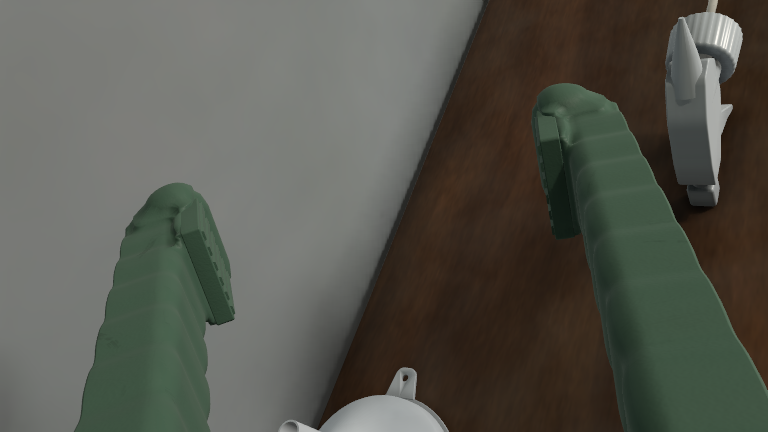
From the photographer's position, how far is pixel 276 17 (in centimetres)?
38.9

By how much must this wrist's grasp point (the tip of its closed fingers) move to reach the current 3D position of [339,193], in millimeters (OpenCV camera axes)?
(-26, -6, 209)

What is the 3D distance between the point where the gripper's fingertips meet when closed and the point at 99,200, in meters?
0.145

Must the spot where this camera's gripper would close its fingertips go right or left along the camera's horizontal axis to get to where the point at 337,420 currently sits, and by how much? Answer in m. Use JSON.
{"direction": "left", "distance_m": 0.023}

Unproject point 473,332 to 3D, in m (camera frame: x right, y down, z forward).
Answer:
(0.054, 0.070, 0.408)

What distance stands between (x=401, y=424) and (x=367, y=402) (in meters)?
0.031

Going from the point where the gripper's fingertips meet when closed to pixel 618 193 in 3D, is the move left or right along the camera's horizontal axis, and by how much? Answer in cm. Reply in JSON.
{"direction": "right", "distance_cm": 5.5}

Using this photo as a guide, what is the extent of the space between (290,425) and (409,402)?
0.278 feet

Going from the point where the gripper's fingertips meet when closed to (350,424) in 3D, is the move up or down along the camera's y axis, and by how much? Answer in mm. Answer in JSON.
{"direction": "down", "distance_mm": 121}

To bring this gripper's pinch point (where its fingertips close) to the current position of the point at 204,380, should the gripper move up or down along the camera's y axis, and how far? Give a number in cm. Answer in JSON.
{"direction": "down", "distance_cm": 4.8}

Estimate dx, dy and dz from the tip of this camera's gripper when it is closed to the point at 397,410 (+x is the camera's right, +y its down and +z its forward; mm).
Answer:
(10, 118, 146)

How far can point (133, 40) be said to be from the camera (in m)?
0.315

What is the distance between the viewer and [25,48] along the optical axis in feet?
0.905

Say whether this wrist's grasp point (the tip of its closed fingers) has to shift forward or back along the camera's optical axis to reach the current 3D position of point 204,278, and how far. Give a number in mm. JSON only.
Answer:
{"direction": "back", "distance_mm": 33}

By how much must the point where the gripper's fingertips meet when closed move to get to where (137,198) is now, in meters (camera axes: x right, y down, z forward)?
(-0.114, 0.000, 0.087)

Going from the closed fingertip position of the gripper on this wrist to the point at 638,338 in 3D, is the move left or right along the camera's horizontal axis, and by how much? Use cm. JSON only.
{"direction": "right", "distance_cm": 4.2}

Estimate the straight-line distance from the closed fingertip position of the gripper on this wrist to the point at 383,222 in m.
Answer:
0.250

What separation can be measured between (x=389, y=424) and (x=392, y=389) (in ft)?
0.145

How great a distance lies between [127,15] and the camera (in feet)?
1.025

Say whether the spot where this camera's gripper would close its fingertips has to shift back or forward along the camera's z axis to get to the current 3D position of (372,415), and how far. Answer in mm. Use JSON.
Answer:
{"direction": "forward", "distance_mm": 139}
